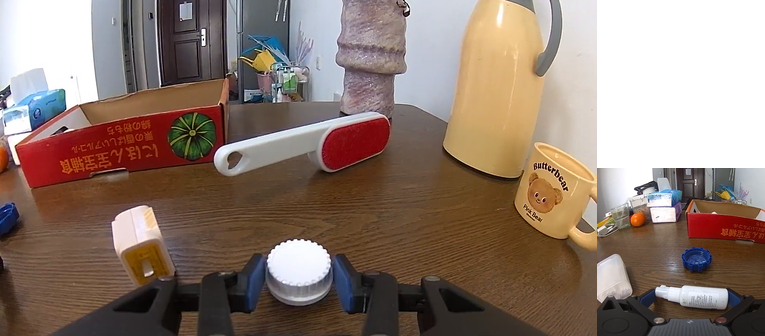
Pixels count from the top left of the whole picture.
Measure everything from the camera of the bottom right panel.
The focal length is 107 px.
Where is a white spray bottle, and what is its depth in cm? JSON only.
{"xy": [698, 297], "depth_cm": 12.0}
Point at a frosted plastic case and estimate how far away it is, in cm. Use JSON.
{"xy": [611, 277], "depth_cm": 13.5}
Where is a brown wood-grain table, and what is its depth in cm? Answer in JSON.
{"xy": [657, 247], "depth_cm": 25.6}
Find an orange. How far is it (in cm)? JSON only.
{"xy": [637, 219], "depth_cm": 35.3}
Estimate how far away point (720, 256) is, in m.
0.224
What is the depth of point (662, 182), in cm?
31.3
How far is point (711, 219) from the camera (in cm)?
23.7
